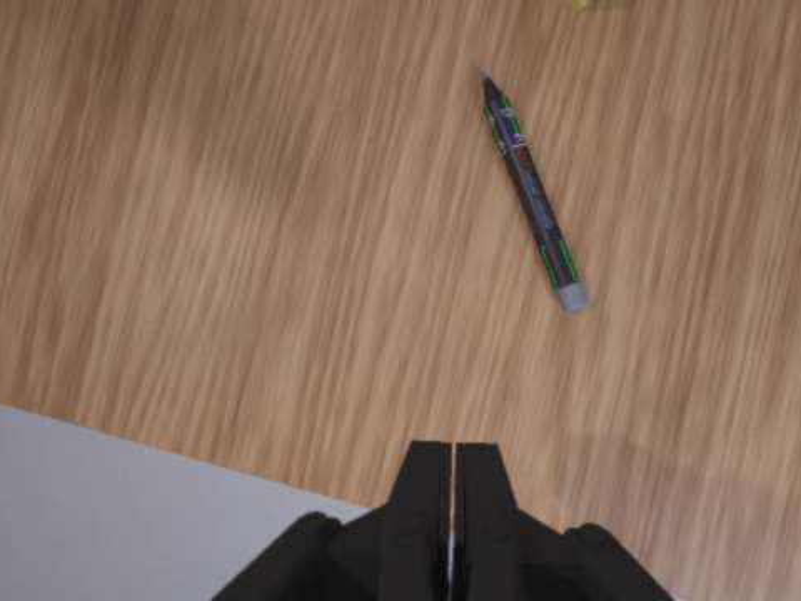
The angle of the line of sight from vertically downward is 10 deg.
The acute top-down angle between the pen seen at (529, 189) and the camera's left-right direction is 70 deg.
